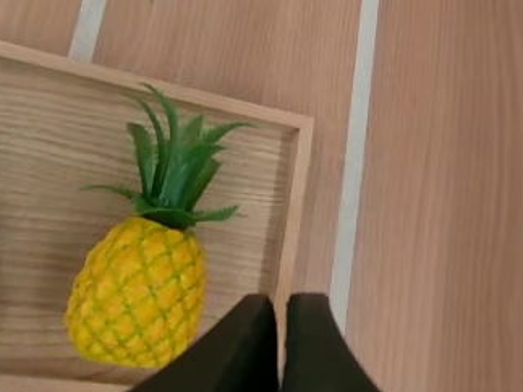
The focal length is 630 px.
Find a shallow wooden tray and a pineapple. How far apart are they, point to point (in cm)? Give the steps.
Shallow wooden tray: pixel (29, 123), depth ~ 31.7 cm
Pineapple: pixel (141, 285), depth ~ 26.7 cm
Gap across the image ~ 10.3 cm
Depth gap = 31.7 - 26.7 = 5.0 cm
Straight-line distance = sqrt(gap across the image**2 + depth gap**2) = sqrt(10.3**2 + 5.0**2) = 11.4 cm
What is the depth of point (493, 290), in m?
0.404
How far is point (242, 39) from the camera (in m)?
0.379
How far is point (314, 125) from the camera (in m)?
0.384
